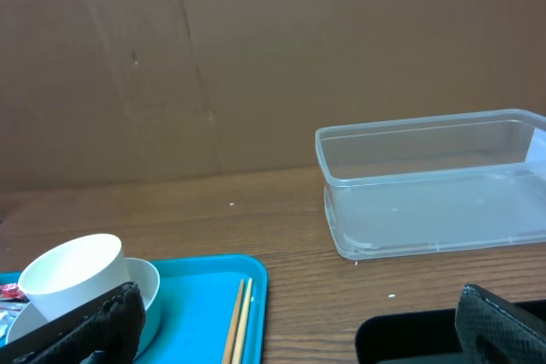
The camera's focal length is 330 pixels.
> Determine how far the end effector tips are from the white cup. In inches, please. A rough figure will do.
Close to 11 in.
